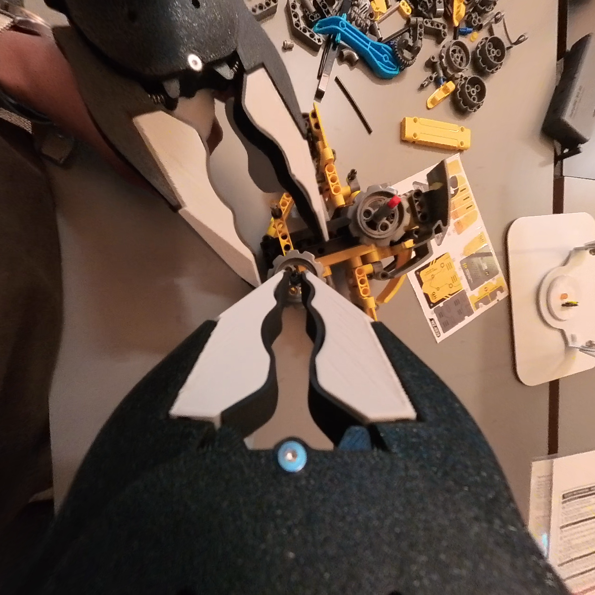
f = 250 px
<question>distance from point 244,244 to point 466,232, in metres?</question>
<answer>0.297 m</answer>
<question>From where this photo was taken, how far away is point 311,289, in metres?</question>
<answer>0.120 m</answer>
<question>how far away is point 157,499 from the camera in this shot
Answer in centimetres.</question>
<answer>4.6 cm</answer>
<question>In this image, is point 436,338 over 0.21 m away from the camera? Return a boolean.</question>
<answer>True</answer>
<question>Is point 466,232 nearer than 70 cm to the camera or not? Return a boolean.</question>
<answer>True</answer>
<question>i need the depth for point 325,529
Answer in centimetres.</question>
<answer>4.2 cm</answer>
